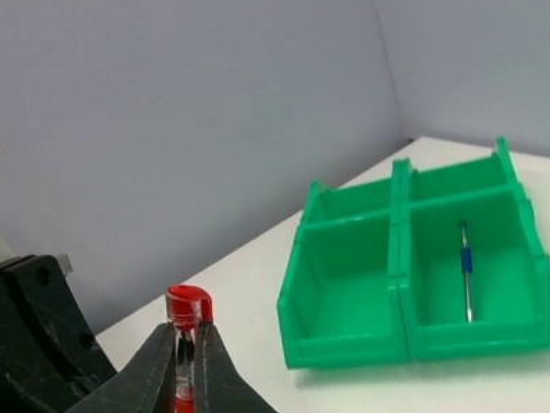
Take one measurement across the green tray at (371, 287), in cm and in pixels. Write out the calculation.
Physical span ≈ 23.7 cm
Edge pixels: (285, 275), (539, 241)
Span in the image = √((539 - 285)² + (275 - 241)²) = 256 px
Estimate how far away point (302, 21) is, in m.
0.818
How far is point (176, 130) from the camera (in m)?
0.795
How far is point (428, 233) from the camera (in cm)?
59.8
